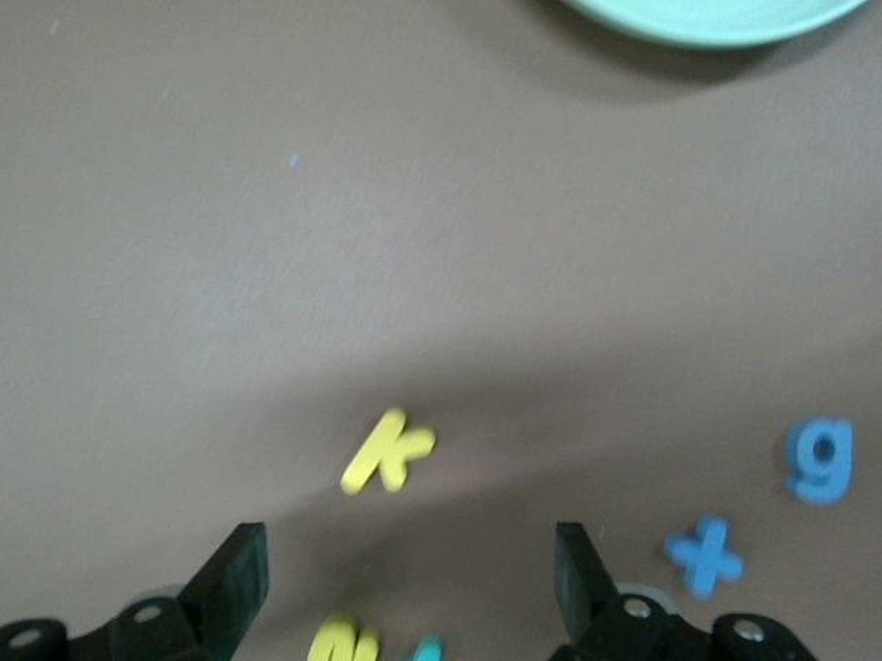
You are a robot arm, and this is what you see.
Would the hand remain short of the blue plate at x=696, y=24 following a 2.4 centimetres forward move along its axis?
Yes
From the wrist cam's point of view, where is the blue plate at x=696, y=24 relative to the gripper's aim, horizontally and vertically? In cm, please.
Roughly 11 centimetres right and 18 centimetres up.
